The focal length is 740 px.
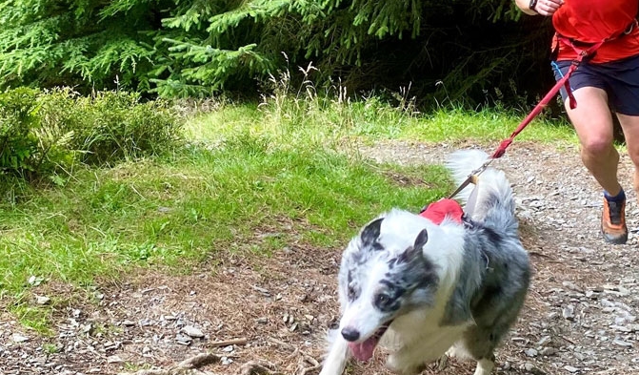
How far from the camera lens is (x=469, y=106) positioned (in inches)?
406

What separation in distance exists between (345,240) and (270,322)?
1168 mm

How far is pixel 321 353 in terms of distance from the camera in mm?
3555

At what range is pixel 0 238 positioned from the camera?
13.3ft

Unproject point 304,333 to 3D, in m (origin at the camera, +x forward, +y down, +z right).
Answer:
(3.75, 0.72, -0.07)

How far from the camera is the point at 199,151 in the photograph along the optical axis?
6.25 meters

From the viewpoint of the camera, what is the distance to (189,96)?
431 inches

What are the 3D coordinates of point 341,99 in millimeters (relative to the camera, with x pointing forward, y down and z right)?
(9152, -1089, 275)

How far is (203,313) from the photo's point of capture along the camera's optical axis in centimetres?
371

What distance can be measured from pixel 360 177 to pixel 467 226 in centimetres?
275

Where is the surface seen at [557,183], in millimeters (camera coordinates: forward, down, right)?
(6868, -37, 2225)

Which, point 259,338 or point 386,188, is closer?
point 259,338

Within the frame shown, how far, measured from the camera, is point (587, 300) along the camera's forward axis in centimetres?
450

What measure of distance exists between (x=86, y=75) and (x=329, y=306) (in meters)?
8.09

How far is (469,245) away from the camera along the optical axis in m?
3.17

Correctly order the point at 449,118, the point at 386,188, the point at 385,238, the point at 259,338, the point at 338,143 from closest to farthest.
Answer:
the point at 385,238
the point at 259,338
the point at 386,188
the point at 338,143
the point at 449,118

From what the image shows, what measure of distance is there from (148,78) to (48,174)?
632cm

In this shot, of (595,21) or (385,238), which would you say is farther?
(595,21)

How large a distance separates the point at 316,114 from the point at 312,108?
0.16 metres

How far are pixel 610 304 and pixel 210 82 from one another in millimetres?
7259

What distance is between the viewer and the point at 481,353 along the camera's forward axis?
3.35 metres

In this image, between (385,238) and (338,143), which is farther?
(338,143)

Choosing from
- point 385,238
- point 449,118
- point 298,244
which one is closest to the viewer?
point 385,238
